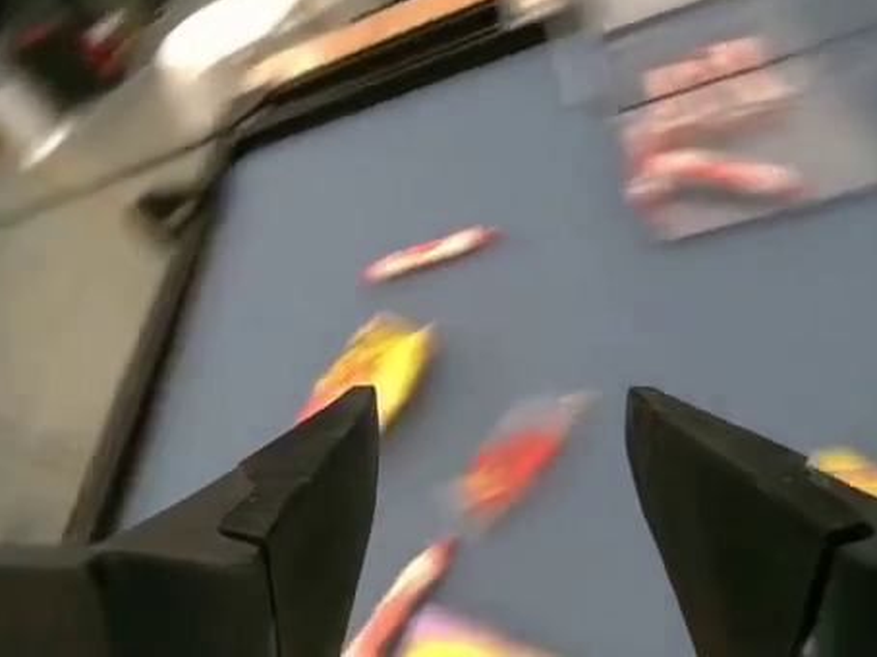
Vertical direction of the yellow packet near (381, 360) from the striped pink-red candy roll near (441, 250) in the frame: down
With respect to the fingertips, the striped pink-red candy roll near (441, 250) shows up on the left side of the frame.
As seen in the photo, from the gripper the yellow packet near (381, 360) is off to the left.
